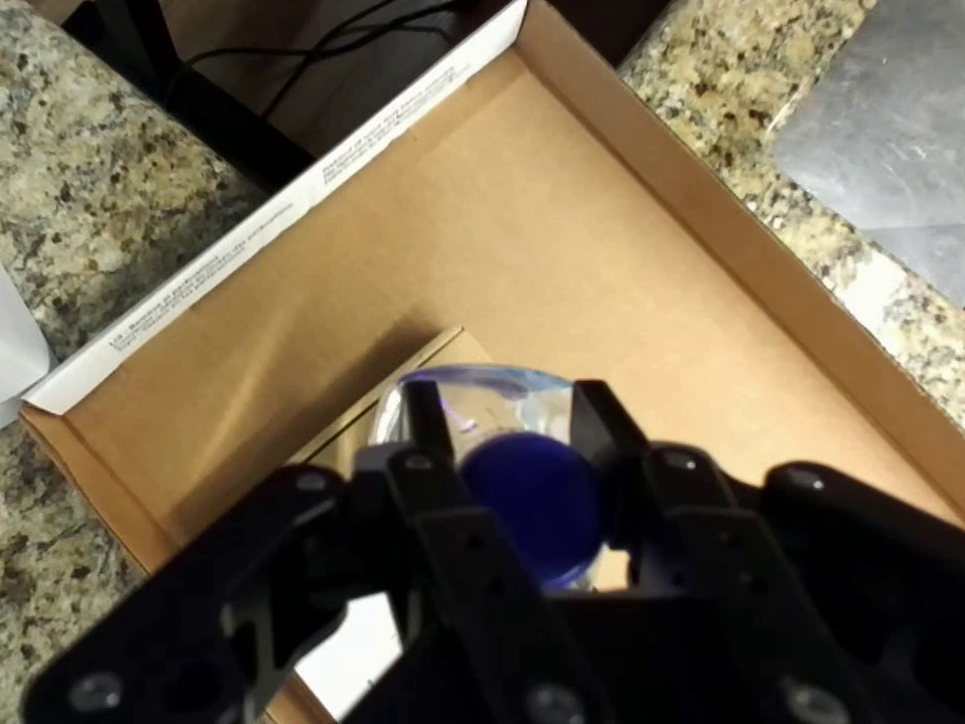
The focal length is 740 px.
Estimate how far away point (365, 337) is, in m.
0.373
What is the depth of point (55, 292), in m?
0.365
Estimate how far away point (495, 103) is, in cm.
40.2
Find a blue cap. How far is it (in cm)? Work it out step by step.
Pixel: (528, 476)
Edges: (499, 435), (591, 563)
Size in pixels = sqrt((591 - 499)^2 + (563 - 435)^2) = 158 px
Physical size: about 3.0 cm
Depth = focal length * physical size / size in pixels = 740 * 3.0 / 158 = 14.1 cm
